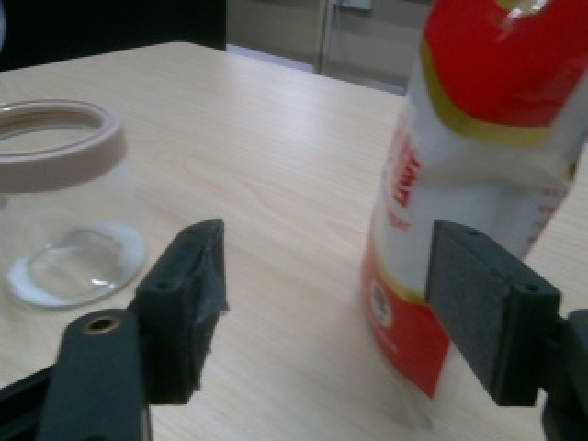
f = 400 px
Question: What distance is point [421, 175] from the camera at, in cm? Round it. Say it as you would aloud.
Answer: fourteen centimetres

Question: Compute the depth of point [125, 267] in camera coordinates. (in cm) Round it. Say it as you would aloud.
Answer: twenty-three centimetres

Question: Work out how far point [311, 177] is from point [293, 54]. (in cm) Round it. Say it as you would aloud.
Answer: one hundred fifty-four centimetres

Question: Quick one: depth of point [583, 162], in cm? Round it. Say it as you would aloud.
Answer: forty-one centimetres

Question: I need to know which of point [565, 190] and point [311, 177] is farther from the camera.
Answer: point [311, 177]

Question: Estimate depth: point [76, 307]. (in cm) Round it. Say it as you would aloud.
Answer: twenty-two centimetres

